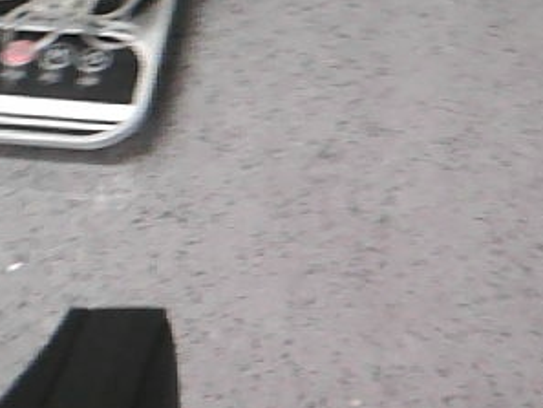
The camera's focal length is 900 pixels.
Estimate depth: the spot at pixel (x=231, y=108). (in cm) approximately 36.2cm
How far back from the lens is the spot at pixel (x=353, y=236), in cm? approximately 32.9cm
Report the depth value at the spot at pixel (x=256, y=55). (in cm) approximately 37.4cm
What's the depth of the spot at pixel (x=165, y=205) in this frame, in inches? approximately 13.4in
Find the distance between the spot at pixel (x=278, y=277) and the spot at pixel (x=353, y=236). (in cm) approximately 3.1cm
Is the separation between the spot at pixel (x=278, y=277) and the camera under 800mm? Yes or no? yes
